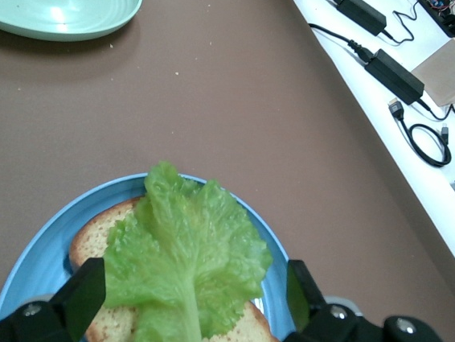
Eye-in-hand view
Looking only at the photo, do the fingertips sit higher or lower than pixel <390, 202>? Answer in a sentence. In the photo, the fingertips appear lower than pixel <390, 202>.
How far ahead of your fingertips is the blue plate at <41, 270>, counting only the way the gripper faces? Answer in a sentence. The approach depth from the fingertips to the blue plate at <41, 270> is about 0.7 in.
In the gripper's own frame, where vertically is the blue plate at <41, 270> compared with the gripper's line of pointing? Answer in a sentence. In the gripper's frame, the blue plate at <41, 270> sits relative to its pointing line, up or down, at 0.5 in down.
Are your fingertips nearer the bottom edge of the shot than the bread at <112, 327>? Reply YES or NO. NO.
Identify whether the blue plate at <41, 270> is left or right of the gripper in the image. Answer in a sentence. In the photo, the blue plate at <41, 270> is found to the left of the gripper.
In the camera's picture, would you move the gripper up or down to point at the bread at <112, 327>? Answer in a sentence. As shown by the wrist cam, the gripper reaches the bread at <112, 327> in aim by moving down.
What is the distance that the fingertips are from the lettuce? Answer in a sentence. The distance separating the lettuce from the fingertips is 1.2 in.
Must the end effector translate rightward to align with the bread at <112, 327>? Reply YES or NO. NO
